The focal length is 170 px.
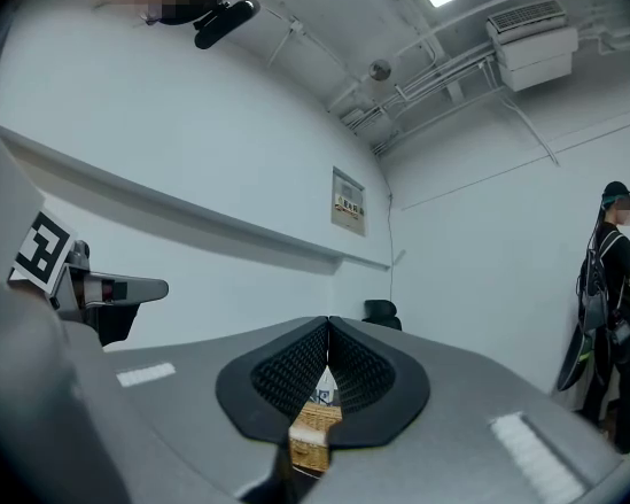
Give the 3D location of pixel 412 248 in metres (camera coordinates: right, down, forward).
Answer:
(0.965, -0.020, 1.560)

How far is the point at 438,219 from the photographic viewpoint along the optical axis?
4.547 feet

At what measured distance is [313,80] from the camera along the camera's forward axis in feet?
4.08

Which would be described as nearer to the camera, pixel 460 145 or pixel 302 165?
pixel 302 165

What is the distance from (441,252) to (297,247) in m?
1.27

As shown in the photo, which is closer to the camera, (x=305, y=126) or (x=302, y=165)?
(x=302, y=165)

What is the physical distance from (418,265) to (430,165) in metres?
1.09

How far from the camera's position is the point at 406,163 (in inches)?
67.59

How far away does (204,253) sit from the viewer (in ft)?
2.65

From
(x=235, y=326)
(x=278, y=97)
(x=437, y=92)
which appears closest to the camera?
(x=235, y=326)

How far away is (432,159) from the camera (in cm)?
147.0

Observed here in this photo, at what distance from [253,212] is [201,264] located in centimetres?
36.7

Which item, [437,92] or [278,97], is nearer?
[278,97]

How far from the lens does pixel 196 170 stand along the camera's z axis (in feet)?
2.24

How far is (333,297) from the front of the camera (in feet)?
4.18

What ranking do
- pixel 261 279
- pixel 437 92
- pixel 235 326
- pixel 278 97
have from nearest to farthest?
1. pixel 235 326
2. pixel 261 279
3. pixel 278 97
4. pixel 437 92

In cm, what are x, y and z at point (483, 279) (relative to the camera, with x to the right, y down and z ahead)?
(133.0, 25.8, 102.0)

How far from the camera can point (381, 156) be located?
2.00 meters

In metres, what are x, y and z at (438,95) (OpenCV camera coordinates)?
(1.407, -1.778, 1.220)

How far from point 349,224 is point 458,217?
3.345ft

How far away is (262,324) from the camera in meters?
0.93

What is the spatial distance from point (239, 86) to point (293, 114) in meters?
0.47

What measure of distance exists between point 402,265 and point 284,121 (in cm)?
167.7
